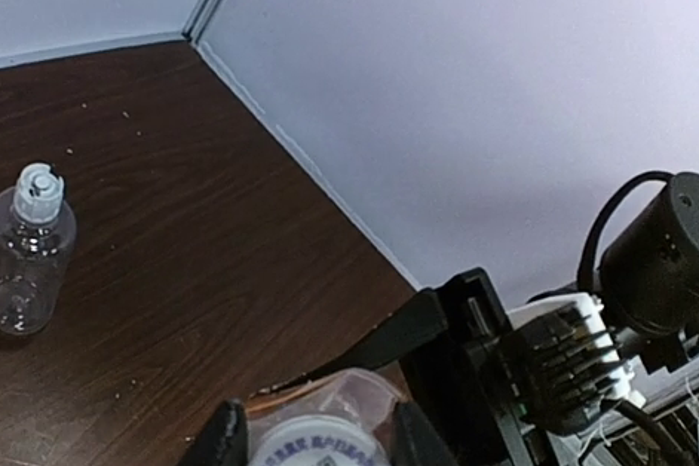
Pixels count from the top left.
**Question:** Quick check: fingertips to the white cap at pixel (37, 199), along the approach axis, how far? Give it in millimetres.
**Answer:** 187 mm

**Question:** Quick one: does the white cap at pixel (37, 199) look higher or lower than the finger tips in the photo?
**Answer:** higher

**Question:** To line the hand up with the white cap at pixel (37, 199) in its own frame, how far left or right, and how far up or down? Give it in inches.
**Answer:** 7.1 in to the left and 2.0 in down

